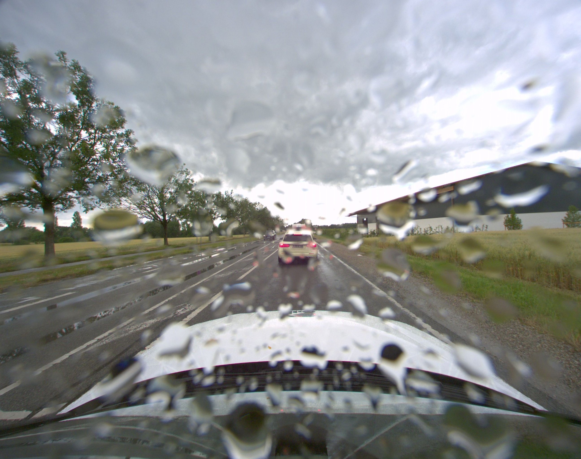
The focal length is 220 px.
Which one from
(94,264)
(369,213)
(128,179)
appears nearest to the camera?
(94,264)

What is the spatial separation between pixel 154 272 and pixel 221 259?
370 centimetres

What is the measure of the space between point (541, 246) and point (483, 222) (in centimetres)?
3130

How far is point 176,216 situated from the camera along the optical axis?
30268 mm

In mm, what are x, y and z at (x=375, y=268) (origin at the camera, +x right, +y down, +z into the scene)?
(3254, 1585, 8711)

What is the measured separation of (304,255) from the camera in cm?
921

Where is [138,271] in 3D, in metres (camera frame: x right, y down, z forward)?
(-7.08, 1.94, 9.88)

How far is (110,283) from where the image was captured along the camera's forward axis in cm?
732

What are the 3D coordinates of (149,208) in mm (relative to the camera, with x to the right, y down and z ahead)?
(-18017, -2365, 27071)

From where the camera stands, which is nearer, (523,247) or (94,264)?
(523,247)

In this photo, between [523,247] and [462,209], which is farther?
[462,209]

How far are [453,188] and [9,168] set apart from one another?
1752 inches

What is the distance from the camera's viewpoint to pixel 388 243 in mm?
18141

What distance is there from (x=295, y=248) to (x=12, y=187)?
60.0 ft

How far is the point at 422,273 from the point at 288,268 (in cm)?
493

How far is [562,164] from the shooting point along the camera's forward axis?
104 ft

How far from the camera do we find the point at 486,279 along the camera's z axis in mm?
6650

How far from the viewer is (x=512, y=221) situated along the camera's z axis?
91.0 feet

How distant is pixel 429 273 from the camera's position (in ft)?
23.2

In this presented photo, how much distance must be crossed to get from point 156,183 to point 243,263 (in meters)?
20.5

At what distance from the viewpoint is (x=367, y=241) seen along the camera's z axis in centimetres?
2346

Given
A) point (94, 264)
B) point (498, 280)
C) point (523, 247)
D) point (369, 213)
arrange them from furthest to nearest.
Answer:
1. point (369, 213)
2. point (94, 264)
3. point (523, 247)
4. point (498, 280)

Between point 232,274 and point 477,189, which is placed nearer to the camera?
point 232,274
